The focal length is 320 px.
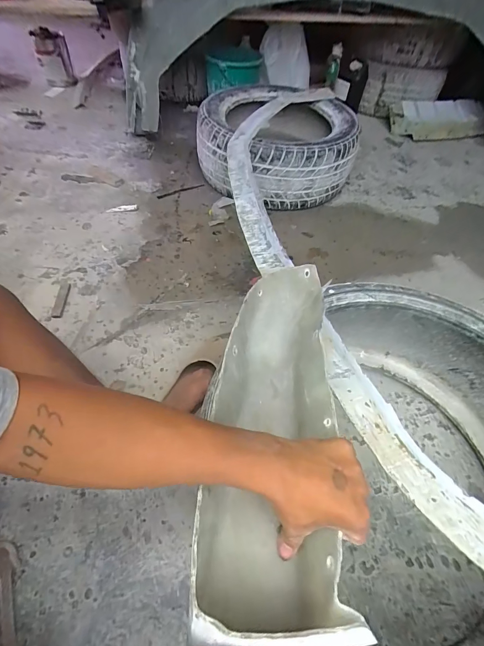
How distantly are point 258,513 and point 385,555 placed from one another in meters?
0.379

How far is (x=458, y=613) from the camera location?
542 millimetres

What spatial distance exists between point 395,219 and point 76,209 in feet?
3.824

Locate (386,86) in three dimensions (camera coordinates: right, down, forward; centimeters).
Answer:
(76.6, -125.6, 171.5)

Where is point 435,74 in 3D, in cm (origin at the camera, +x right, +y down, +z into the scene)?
(103.0, -131.9, 172.0)

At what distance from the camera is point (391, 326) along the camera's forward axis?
0.744m

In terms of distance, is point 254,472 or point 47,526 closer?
point 254,472

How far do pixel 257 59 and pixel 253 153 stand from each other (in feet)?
2.651

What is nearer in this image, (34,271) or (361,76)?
(34,271)

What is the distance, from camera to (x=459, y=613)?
1.781ft

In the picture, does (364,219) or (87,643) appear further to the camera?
(364,219)

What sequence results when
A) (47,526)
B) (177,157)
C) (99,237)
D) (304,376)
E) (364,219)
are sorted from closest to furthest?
(304,376)
(47,526)
(99,237)
(364,219)
(177,157)

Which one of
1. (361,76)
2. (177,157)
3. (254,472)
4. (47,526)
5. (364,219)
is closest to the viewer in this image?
(254,472)

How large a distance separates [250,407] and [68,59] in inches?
97.98

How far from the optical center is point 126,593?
0.528 meters

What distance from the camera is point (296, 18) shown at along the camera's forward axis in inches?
53.96

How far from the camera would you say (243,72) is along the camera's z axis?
152.7 centimetres

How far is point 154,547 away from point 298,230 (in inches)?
38.78

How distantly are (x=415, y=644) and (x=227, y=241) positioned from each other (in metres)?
1.031

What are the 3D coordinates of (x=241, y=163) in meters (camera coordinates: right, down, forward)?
(-0.002, -0.459, 0.930)

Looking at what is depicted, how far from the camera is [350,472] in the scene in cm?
30.5

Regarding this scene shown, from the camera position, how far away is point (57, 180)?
1216 mm

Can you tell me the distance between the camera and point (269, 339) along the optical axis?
50.4 centimetres
